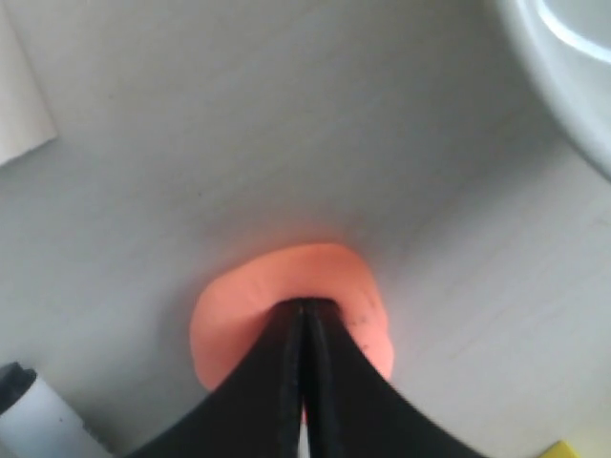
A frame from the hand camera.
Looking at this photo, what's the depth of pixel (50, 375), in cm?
11.2 centimeters
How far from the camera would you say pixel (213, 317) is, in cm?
10.5 centimeters
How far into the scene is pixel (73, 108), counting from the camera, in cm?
9.1 centimeters
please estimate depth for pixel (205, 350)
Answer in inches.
4.2 inches
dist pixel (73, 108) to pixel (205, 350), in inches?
2.3 inches
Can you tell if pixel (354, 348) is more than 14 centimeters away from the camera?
no
